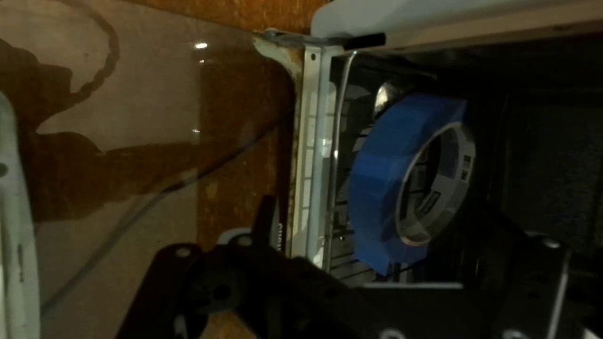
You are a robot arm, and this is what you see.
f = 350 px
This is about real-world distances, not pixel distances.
Q: Compute the norm of the vector from the spot at (310,195) to the spot at (1,225).
A: roughly 6.4 inches
Q: What's the range from the camera to the spot at (310,195)?
A: Roughly 9.5 inches from the viewpoint.
Q: Which is nearer to the camera, would you say: the spot at (1,225) or the spot at (325,132)?
A: It looks like the spot at (1,225) is nearer.
Q: Quick check: how far is the spot at (59,24) from the spot at (325,132)?
A: That's roughly 6.1 inches.
Q: What distance is the spot at (167,241) from the camera at?
A: I'd estimate 8.6 inches.
Q: Give the 3D distance separating the spot at (448,184) and the spot at (167,241).
A: Straight line: 7.4 inches.
Q: which of the spot at (448,184) and the spot at (59,24) does the camera see from farther away
A: I think the spot at (448,184).
